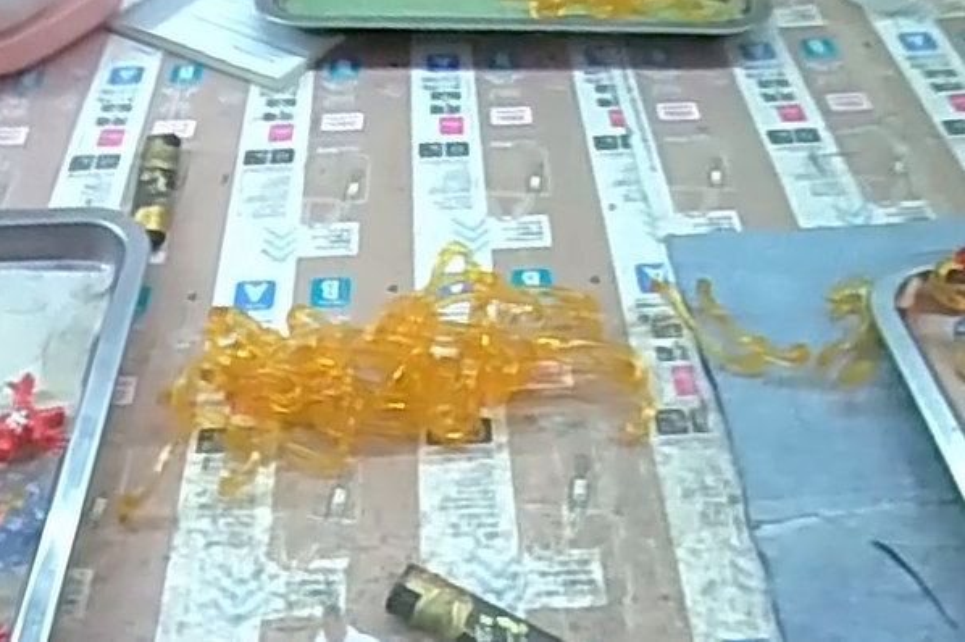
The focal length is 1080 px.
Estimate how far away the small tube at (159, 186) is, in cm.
55.9
